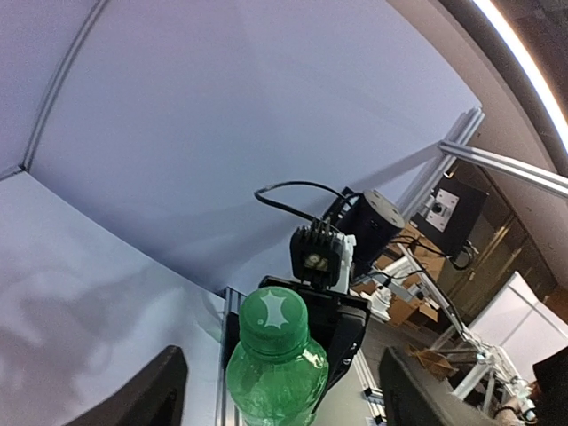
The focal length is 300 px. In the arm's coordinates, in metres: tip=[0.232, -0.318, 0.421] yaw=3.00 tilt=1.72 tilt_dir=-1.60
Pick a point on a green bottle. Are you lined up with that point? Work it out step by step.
Green bottle: pixel (277, 368)
Where the gripper would land if lowered vertically: below the image
Offset right in the image ≈ 0.015 m
Offset up in the image ≈ 0.025 m
Image right, in the arm's axes = (cos(yaw), sin(yaw)) = (cos(3.00), sin(3.00)) = (-0.990, 0.141)
Image up, in the arm's axes = (-sin(yaw), cos(yaw)) = (-0.141, -0.990)
Move = offset right × image right + offset up × image up = 0.015 × (-0.990, 0.141) + 0.025 × (-0.141, -0.990) = (-0.018, -0.023) m
New position = tip + move = (0.232, -0.318) + (-0.018, -0.023) = (0.214, -0.341) m
Length of the move = √((-0.018)² + (-0.023)²) = 0.029 m
Lined up (within 0.02 m)? 0.029 ≥ 0.02, so no
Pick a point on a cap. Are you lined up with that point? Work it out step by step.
Cap: pixel (272, 314)
Where the gripper would land if lowered vertically: below the image
Offset right in the image ≈ -0.005 m
Offset up in the image ≈ 0.026 m
Image right, in the arm's axes = (cos(yaw), sin(yaw)) = (cos(3.00), sin(3.00)) = (-0.990, 0.141)
Image up, in the arm's axes = (-sin(yaw), cos(yaw)) = (-0.141, -0.990)
Move = offset right × image right + offset up × image up = -0.005 × (-0.990, 0.141) + 0.026 × (-0.141, -0.990) = (0.001, -0.026) m
New position = tip + move = (0.232, -0.318) + (0.001, -0.026) = (0.233, -0.344) m
Length of the move = √(0.001² + (-0.026)²) = 0.026 m
Lined up (within 0.02 m)? 0.026 ≥ 0.02, so no
